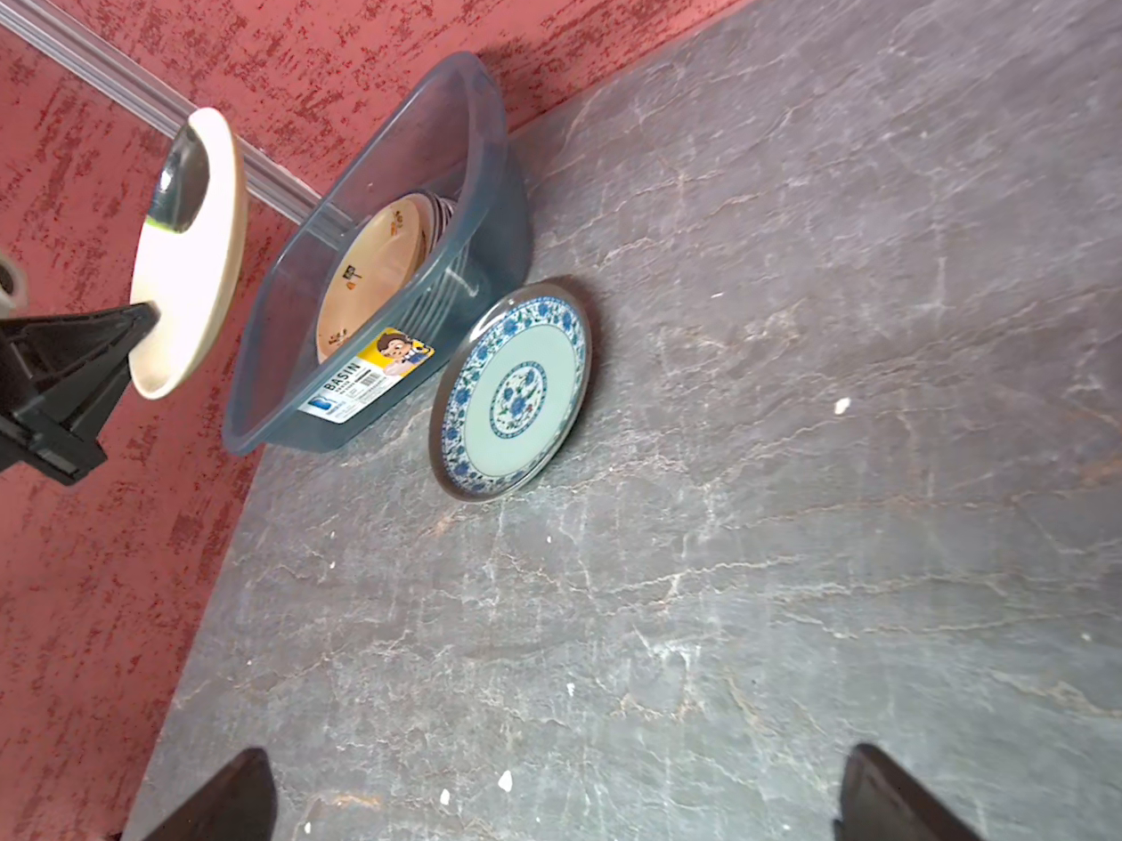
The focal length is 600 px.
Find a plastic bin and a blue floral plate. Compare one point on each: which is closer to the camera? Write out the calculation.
Plastic bin: at (442, 146), depth ≈ 54.0 cm
Blue floral plate: at (513, 384), depth ≈ 42.3 cm
Compare the depths: 42.3 < 54.0
Closer to the camera: blue floral plate
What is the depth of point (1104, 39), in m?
0.241
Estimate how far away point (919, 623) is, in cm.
21.6
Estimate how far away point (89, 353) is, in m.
0.347
